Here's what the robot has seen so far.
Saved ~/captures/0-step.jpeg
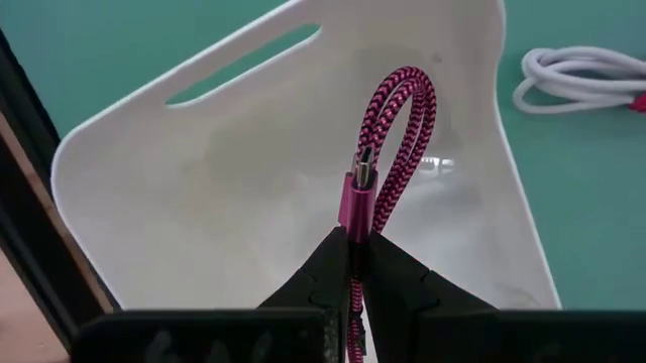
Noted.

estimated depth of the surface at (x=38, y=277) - 204 millimeters.
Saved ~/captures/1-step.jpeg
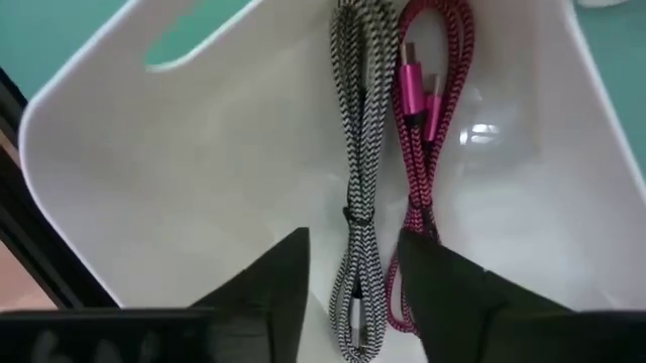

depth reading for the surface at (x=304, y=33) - 135 millimeters.
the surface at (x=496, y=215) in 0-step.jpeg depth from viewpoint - 163 millimeters.
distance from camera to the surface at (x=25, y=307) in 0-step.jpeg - 238 millimeters.
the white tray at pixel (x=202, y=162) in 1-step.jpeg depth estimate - 153 millimeters.
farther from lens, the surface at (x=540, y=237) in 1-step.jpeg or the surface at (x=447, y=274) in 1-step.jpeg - The surface at (x=540, y=237) in 1-step.jpeg.
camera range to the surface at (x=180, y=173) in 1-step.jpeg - 138 millimeters.
